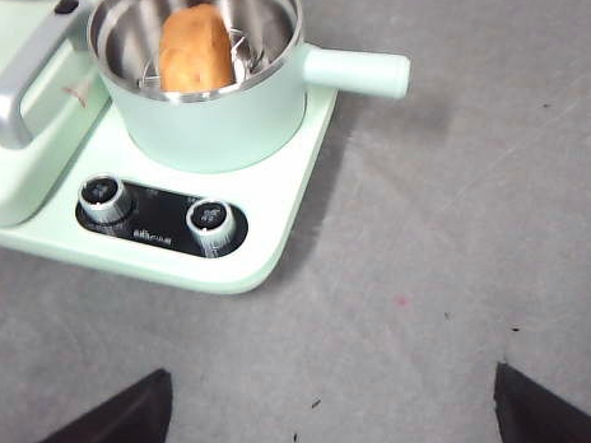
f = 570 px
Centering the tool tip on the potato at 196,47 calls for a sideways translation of 10 centimetres to the left.
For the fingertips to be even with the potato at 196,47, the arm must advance 33 centimetres.
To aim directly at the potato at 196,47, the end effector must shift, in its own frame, up.
